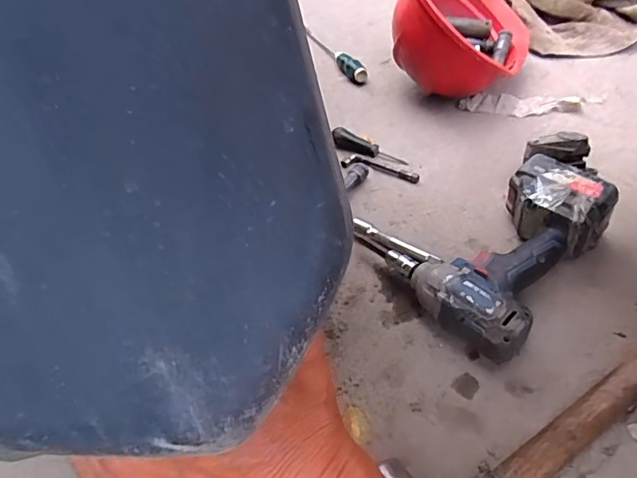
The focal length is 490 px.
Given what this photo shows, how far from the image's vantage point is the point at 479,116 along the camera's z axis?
0.775m

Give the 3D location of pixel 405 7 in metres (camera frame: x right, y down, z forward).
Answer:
(0.132, -0.341, 0.726)

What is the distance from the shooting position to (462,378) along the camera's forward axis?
46.3 centimetres

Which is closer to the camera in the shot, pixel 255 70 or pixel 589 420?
pixel 255 70

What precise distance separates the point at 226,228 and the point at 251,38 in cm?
5.0

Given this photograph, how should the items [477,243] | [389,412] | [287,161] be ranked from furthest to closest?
[477,243] > [389,412] > [287,161]

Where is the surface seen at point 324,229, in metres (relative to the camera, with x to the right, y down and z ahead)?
(0.002, -0.003, 0.145)

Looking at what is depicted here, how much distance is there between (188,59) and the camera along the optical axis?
0.125 meters

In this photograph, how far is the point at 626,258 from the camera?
535mm

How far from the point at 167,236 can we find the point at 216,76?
0.138 feet

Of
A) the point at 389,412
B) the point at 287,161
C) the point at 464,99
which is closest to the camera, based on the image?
the point at 287,161

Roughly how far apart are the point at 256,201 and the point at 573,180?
19.74 inches

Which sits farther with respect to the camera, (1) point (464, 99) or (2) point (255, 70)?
(1) point (464, 99)

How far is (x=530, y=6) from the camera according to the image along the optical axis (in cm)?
94.5

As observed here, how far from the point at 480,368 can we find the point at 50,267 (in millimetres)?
434

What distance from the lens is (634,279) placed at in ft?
1.695

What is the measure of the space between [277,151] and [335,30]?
1.012m

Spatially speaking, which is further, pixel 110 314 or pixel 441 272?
pixel 441 272

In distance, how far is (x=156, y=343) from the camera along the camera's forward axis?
124mm

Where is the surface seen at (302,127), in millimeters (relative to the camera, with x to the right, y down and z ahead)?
(-4, -31, 141)

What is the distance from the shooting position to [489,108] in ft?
2.567

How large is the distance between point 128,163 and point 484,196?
0.583 meters

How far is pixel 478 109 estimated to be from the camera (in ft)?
2.581
